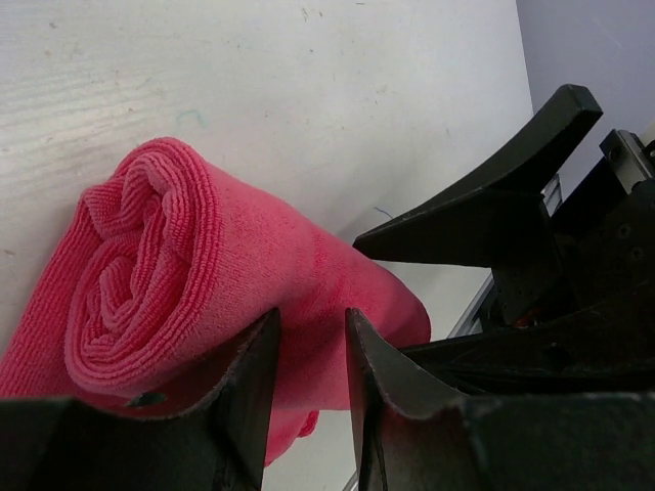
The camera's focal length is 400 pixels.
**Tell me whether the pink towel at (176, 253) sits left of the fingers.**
yes

